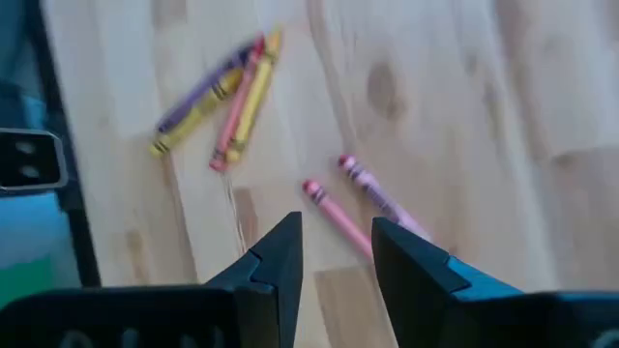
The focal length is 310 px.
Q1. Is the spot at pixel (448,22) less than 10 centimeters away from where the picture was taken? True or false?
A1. false

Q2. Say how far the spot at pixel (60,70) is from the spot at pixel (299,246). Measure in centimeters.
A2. about 28.6 centimeters

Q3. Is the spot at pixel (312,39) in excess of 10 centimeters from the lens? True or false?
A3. true

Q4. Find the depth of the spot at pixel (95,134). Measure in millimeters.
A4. about 247 millimeters

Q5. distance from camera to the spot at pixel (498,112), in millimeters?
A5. about 165 millimeters

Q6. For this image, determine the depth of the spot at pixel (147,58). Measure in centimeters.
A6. about 22.9 centimeters

